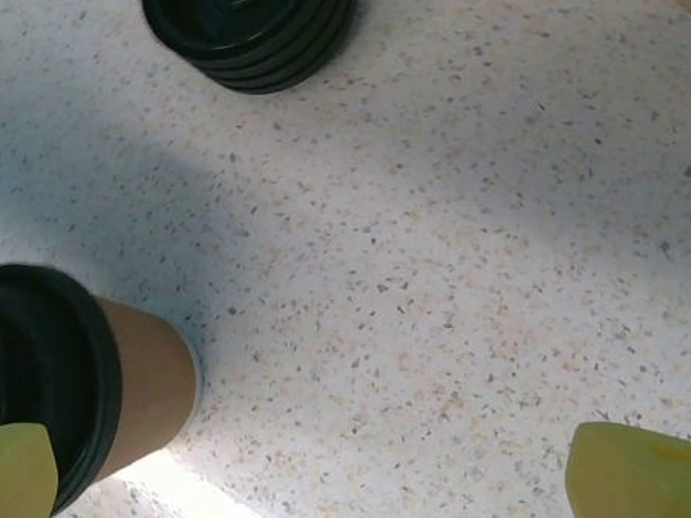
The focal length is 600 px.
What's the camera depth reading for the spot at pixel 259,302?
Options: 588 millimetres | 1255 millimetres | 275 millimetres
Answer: 275 millimetres
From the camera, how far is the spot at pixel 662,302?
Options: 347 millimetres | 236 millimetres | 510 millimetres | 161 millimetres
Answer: 236 millimetres
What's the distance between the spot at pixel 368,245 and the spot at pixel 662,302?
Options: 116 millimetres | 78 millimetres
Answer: 116 millimetres
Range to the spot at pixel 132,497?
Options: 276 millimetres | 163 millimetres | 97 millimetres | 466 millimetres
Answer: 276 millimetres
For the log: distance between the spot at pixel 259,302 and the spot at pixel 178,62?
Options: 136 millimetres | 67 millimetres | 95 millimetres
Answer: 136 millimetres
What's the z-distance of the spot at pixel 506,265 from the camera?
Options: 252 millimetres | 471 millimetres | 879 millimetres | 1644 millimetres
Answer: 252 millimetres
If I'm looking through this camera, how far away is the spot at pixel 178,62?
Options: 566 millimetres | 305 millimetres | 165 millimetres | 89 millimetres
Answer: 305 millimetres
